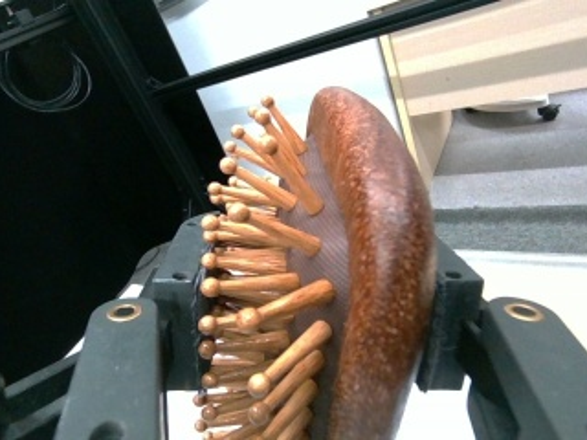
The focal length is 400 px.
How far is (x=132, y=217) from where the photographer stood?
146.5 cm

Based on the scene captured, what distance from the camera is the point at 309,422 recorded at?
8.3cm

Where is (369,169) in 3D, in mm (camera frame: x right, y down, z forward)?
(14, -9, 74)

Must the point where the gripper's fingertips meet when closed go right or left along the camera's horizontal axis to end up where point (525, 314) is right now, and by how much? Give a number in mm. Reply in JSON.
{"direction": "right", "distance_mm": 44}

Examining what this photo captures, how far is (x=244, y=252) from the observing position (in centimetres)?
9.5

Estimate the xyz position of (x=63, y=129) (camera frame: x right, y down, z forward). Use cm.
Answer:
(-75.6, -29.8, 124.9)

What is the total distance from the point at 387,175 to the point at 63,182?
1419mm

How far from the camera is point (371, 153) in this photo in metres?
0.076

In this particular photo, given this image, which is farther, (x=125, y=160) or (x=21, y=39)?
(x=125, y=160)

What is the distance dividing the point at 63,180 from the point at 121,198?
21.8cm

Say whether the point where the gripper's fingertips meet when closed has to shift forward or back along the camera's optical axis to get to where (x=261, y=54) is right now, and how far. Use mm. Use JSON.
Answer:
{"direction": "forward", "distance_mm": 931}

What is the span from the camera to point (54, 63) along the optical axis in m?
1.217

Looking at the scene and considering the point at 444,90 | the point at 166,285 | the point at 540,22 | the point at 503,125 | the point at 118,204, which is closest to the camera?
the point at 166,285

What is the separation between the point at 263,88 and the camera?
1451mm

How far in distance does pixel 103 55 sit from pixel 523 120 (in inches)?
62.16

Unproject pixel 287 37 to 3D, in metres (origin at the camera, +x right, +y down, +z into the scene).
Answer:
(-0.022, -0.579, 1.263)

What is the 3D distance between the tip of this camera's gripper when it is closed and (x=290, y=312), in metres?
0.034

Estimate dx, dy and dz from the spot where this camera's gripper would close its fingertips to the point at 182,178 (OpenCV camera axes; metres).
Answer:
(-0.409, -0.158, 1.329)

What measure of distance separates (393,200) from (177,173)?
4.793ft

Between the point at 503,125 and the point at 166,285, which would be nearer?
the point at 166,285

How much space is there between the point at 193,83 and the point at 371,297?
1.264m

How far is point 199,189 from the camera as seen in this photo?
1.475 m

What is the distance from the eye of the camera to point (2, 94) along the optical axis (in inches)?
43.56

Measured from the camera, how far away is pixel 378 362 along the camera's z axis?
0.213 feet

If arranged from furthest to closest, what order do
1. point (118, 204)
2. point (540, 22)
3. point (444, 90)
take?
point (118, 204)
point (444, 90)
point (540, 22)

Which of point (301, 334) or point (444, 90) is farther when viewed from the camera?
point (444, 90)

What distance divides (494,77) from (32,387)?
132.8 centimetres
